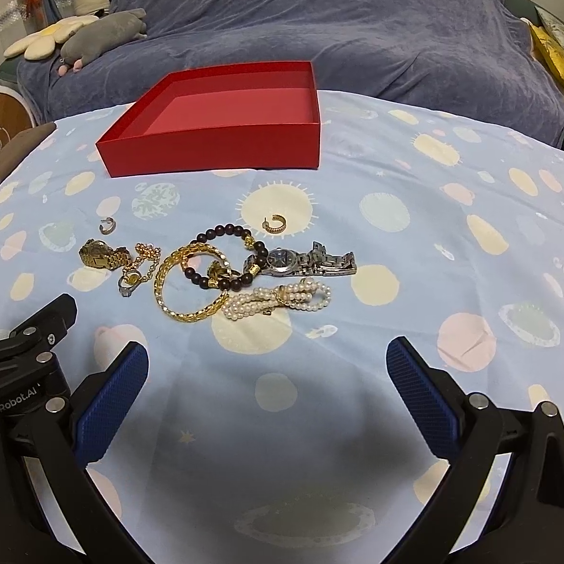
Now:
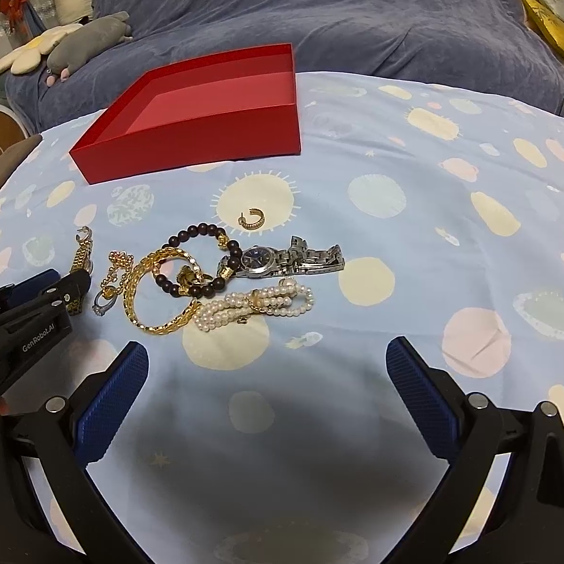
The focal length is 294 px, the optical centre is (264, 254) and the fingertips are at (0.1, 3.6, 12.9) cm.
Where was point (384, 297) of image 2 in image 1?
[390, 299]
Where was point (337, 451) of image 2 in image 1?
[350, 430]
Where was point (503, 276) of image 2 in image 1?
[491, 289]
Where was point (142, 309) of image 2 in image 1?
[171, 297]
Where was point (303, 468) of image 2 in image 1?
[321, 444]
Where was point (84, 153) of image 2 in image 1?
[108, 147]
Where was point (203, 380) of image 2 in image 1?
[232, 363]
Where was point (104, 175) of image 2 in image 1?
[127, 170]
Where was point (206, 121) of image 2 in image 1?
[231, 130]
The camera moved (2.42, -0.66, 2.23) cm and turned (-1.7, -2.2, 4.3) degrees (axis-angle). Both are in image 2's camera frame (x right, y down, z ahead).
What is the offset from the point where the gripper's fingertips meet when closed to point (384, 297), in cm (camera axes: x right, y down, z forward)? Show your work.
In image 1: (390, 299)
Lens distortion: too large to triangulate
Depth: about 16.1 cm
Right of the camera: about 7.0 cm
Down from the camera: about 2.5 cm
From the fingertips = (right, down, depth) - fingertips = (7.0, 2.5, 16.1) - (0.1, 3.6, 12.9) = (6.9, -1.1, 3.2) cm
Would the fingertips close on that exact spot? no
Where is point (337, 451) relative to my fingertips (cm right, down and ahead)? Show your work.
In image 1: (350, 430)
Lens distortion: too large to triangulate
Depth: about 11.4 cm
Right of the camera: about 3.5 cm
Down from the camera: about 9.4 cm
From the fingertips = (right, down, depth) - fingertips = (3.5, 9.4, 11.4) - (0.1, 3.6, 12.9) = (3.4, 5.8, -1.5) cm
Would the fingertips close on that exact spot? no
